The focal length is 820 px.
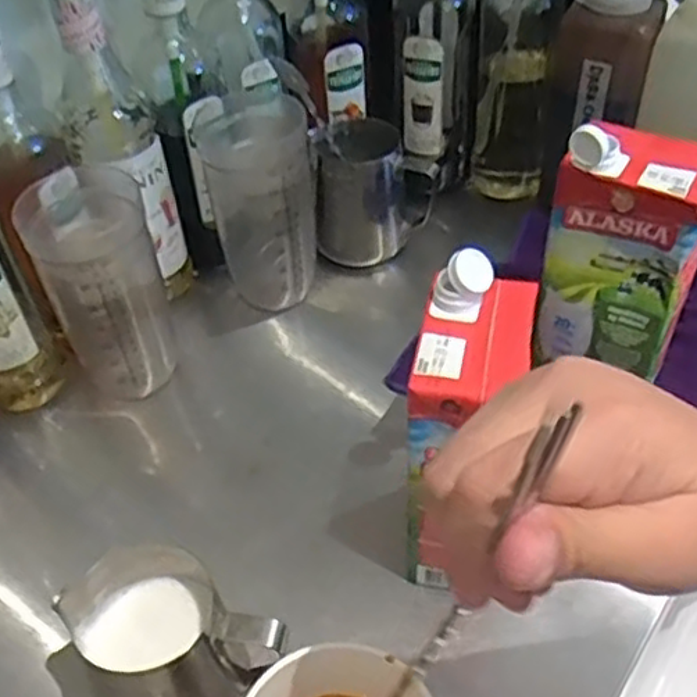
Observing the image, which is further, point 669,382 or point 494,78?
point 494,78

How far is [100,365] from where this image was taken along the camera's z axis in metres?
0.660

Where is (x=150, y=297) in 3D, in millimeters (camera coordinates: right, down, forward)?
(-159, -41, 664)

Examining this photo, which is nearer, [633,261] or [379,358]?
[633,261]

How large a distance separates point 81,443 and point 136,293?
0.199 m

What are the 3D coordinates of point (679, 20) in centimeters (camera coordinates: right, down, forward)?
(27.6, -27.4, 69.9)

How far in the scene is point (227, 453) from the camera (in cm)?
82.0

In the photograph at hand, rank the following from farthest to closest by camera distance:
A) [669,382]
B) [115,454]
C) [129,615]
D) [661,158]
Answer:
[115,454], [669,382], [661,158], [129,615]

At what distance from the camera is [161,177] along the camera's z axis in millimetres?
709

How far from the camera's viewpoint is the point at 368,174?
0.747 meters

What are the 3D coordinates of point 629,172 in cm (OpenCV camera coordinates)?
(18.9, -11.8, 56.0)

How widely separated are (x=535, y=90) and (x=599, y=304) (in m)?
0.277

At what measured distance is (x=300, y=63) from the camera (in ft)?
2.510

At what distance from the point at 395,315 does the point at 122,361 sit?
0.972 feet

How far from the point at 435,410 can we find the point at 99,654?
0.235 meters

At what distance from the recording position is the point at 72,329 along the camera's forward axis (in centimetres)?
64.0

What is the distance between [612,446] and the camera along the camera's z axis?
0.206m

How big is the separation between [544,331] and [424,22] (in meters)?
0.336

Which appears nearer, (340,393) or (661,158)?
(661,158)

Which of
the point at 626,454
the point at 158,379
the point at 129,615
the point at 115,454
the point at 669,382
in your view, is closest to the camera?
the point at 626,454

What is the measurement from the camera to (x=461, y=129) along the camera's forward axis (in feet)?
2.770

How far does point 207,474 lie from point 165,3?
0.426 metres

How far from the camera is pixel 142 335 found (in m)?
0.666
